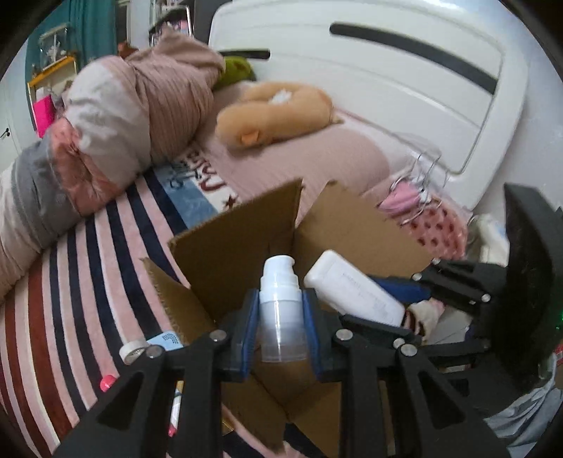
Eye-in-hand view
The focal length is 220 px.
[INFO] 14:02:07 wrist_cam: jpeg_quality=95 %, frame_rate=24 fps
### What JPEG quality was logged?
95 %

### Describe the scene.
A gripper holds a white bottle over an open cardboard box on a bed with striped bedding. Another black robotic gripper reaches in from the right, next to a white object. A bundled duvet, a plush toy and a white headboard are behind the box.

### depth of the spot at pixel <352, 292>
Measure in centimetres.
14.0 cm.

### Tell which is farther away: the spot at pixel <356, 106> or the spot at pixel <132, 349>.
The spot at pixel <356, 106>.

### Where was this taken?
On a bed in a bedroom

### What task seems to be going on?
Putting items into or taking them out of a cardboard box

